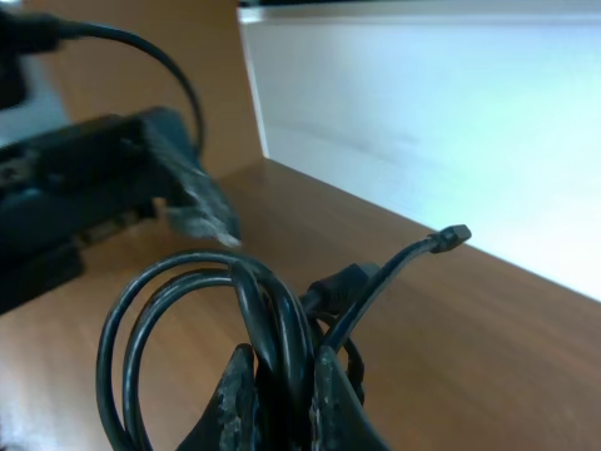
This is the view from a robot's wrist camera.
viewer distance to the surface at (51, 178) (millimetres): 188
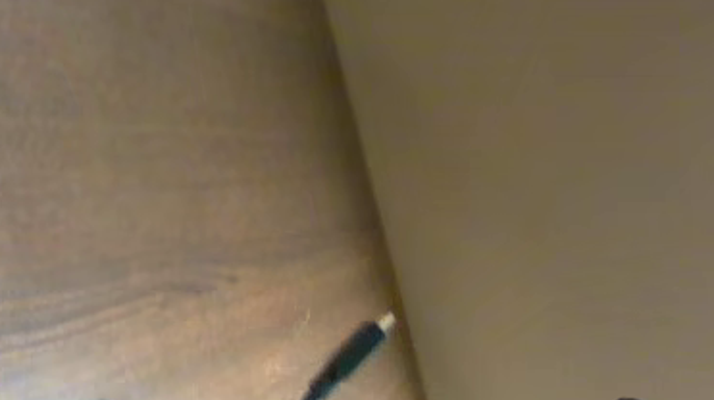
viewer distance to the surface at (153, 37) (millimetres): 529
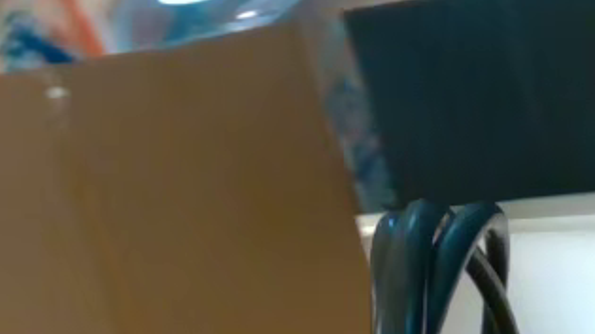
viewer distance to the surface at (316, 46) (millimetres): 1192
